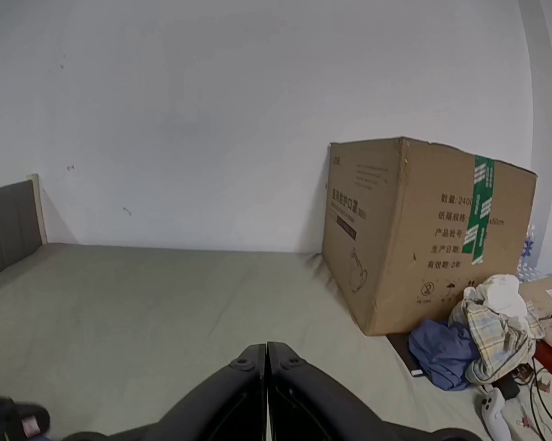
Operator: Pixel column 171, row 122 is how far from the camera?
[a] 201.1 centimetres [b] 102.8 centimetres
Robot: b
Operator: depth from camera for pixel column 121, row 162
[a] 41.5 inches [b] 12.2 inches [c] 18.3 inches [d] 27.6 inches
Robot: a
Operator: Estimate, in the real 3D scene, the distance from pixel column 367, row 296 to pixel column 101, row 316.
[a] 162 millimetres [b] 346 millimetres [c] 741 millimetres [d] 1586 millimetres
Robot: c
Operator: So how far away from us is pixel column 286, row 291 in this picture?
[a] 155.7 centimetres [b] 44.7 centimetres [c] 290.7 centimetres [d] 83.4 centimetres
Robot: d
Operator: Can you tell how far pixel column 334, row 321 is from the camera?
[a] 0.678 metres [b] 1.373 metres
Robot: a
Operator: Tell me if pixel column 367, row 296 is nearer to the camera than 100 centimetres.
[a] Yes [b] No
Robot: a
